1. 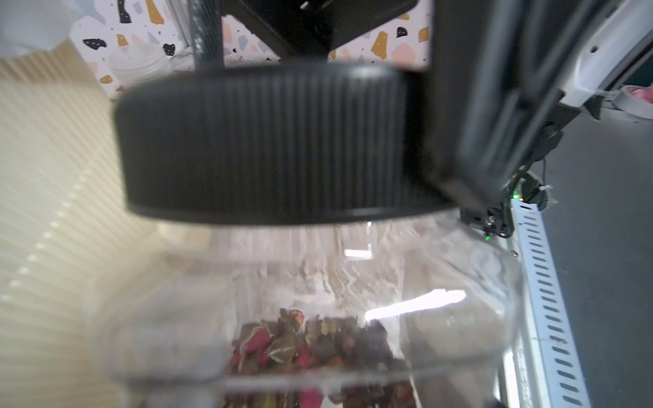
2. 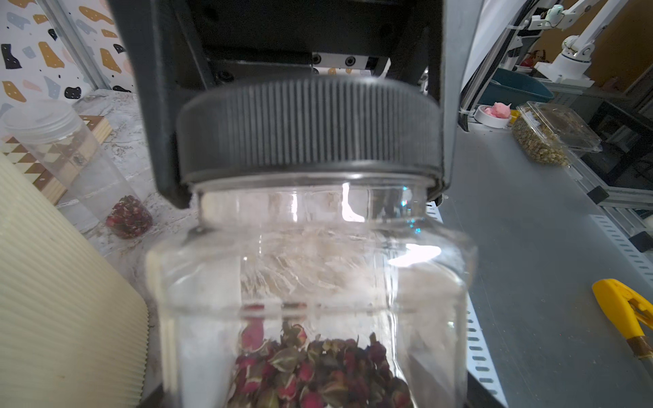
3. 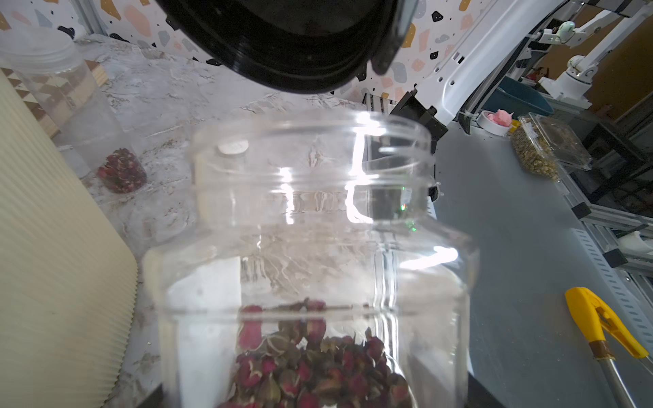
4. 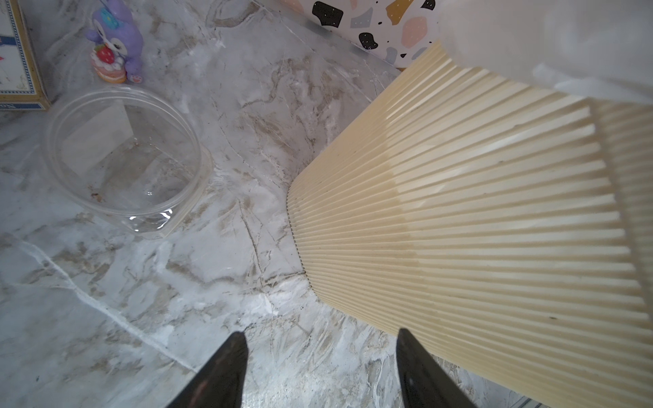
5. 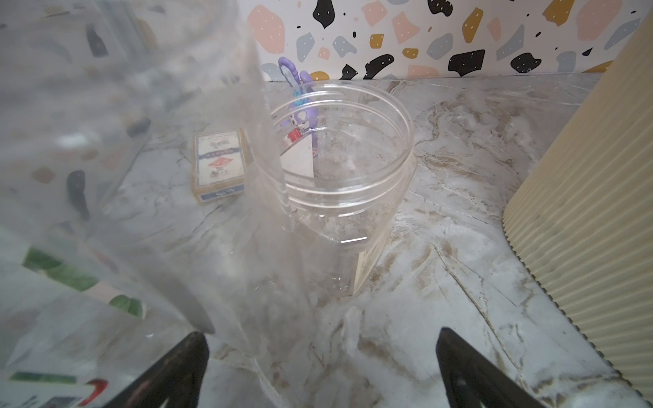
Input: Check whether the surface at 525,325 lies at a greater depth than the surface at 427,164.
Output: no
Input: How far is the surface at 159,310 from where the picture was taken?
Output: 17.5 cm
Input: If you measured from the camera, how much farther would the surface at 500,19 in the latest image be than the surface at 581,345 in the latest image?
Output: 18.5 cm
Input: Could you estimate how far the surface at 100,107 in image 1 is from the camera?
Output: 13.8 cm
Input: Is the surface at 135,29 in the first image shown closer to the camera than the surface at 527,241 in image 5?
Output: no
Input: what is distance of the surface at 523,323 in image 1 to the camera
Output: 27.8 cm
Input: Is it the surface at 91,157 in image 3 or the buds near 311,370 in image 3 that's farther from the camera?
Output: the surface at 91,157 in image 3
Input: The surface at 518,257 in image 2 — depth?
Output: 41.1 cm
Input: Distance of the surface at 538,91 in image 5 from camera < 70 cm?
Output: yes
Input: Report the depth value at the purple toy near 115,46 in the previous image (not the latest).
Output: 21.3 cm
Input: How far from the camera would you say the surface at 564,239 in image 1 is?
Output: 34.2 cm
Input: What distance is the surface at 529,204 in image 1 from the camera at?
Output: 37.4 cm
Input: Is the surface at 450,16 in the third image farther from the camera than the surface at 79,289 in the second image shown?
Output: yes
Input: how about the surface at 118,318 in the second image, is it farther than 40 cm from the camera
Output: no
